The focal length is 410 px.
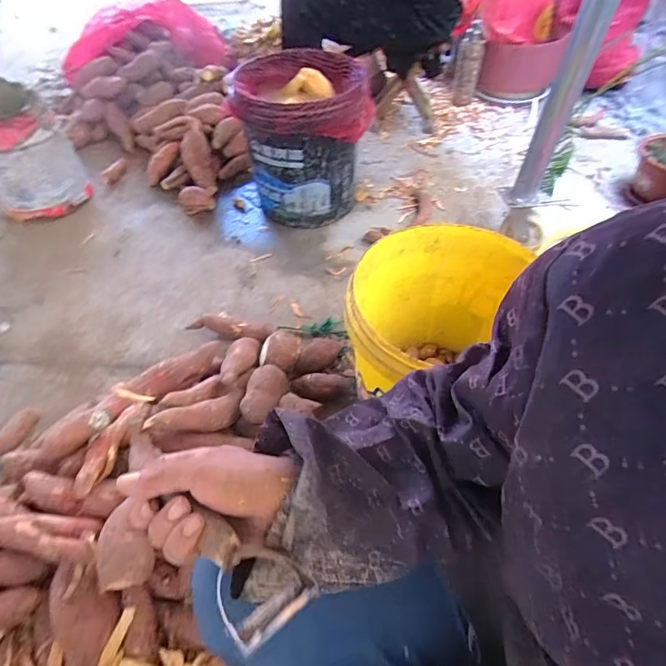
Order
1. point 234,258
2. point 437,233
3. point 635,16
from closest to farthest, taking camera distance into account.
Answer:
point 437,233 < point 234,258 < point 635,16

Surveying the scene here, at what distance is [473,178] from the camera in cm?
137.5

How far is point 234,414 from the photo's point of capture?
0.737m

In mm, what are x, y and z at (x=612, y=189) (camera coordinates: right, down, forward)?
(889, -458, 1302)

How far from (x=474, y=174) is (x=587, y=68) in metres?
0.580

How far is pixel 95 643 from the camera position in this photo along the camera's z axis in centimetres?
55.2

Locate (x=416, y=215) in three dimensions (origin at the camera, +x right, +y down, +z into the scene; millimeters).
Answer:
(255, -357, 1247)

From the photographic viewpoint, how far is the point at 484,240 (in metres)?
0.676

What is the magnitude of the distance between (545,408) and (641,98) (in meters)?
1.890

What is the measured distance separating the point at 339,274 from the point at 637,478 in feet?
3.222

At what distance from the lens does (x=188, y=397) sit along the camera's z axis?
71.7 cm

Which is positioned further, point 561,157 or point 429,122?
point 429,122

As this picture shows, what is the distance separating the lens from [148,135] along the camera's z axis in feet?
4.967

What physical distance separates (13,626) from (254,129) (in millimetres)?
1061

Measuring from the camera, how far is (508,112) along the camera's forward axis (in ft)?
5.563

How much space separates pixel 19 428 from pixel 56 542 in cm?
37.1

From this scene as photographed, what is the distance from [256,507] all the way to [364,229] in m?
1.059

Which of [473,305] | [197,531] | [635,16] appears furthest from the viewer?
[635,16]

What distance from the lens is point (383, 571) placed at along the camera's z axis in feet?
0.977

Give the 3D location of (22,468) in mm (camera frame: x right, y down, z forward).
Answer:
(-529, 232, 697)

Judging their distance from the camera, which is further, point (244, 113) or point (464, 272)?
point (244, 113)

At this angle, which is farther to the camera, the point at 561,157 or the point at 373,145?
the point at 373,145

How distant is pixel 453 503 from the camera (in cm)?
29.8
